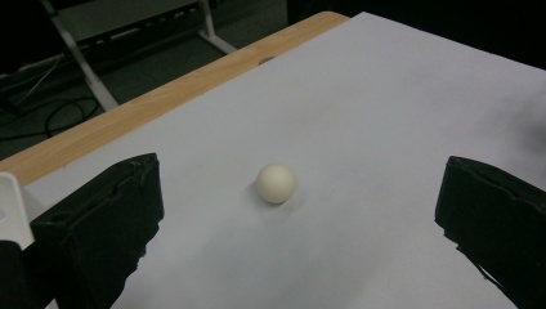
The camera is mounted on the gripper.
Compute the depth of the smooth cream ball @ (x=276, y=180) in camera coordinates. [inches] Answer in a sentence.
The z-distance from the camera to the smooth cream ball @ (x=276, y=180) is 10.5 in.
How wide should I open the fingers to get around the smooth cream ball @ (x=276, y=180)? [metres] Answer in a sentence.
A grasp on the smooth cream ball @ (x=276, y=180) requires a jaw opening of about 0.038 m.
